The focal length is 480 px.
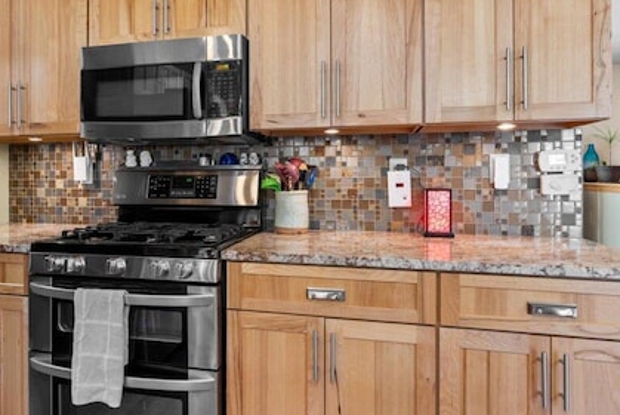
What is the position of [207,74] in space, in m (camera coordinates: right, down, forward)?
(-0.44, -0.57, 1.98)

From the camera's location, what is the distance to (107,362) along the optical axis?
66.3 inches

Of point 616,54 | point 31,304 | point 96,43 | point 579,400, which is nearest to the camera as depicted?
point 579,400

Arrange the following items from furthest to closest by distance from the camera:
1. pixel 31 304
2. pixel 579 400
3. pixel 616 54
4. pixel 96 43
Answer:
pixel 616 54, pixel 96 43, pixel 31 304, pixel 579 400

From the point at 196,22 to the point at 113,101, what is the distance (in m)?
0.52

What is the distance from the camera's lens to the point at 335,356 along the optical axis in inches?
65.5

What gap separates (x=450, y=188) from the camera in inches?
87.9

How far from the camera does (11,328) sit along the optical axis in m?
1.88

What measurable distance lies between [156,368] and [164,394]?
0.10 meters

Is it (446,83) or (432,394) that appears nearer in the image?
(432,394)

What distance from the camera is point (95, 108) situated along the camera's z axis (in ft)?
6.81

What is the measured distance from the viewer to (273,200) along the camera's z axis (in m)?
2.33

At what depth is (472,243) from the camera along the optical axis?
197cm

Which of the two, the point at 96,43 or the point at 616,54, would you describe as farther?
the point at 616,54

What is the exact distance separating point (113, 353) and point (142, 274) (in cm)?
29

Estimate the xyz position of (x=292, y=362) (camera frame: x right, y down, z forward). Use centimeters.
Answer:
(-7, 53, 170)

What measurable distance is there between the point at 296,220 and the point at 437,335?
818mm

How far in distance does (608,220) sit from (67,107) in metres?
3.38

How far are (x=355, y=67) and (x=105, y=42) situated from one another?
1.18 metres

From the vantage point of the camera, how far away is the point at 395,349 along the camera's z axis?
1.63 meters

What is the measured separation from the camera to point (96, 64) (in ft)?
6.73

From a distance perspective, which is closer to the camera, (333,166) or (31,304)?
(31,304)

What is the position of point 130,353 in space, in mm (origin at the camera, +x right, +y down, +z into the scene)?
(-659, 532, 1737)
